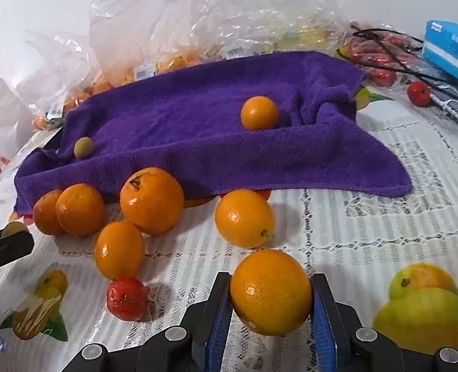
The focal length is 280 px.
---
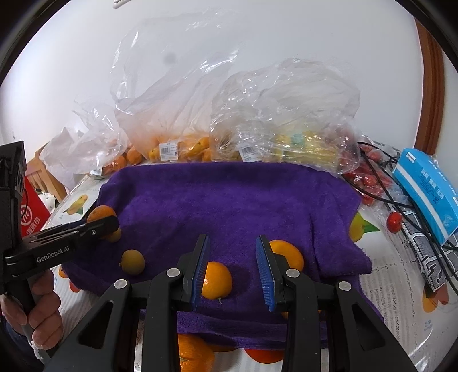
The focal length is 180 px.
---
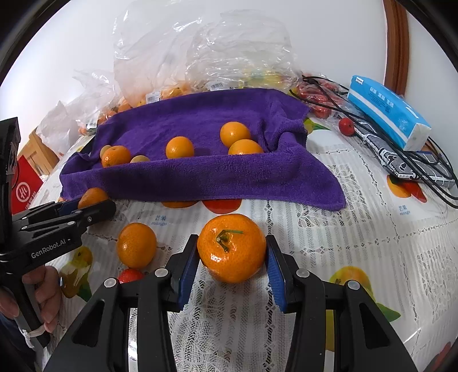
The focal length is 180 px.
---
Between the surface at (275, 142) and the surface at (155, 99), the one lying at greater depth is the surface at (155, 99).
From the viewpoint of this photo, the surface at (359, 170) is 160mm away.
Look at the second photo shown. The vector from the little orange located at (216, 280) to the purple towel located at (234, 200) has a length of 125mm.
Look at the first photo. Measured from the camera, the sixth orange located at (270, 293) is 93mm away.
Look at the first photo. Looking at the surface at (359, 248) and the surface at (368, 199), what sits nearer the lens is the surface at (359, 248).
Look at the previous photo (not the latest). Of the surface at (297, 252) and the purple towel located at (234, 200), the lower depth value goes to the surface at (297, 252).
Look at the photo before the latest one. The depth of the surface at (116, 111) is 151mm.
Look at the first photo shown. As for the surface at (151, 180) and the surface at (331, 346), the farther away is the surface at (151, 180).
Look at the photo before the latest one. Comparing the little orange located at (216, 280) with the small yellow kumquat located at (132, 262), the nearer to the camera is the little orange.
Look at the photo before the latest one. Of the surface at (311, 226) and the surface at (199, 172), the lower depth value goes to the surface at (311, 226).
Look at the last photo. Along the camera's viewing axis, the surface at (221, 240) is 95mm out.
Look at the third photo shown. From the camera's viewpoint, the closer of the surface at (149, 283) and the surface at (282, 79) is the surface at (149, 283).
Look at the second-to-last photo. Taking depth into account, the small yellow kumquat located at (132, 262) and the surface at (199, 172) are 159mm apart.
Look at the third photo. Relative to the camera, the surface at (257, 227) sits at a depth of 104mm.
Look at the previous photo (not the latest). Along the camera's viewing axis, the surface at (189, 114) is 260mm out.
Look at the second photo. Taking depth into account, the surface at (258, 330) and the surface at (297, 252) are 74mm apart.
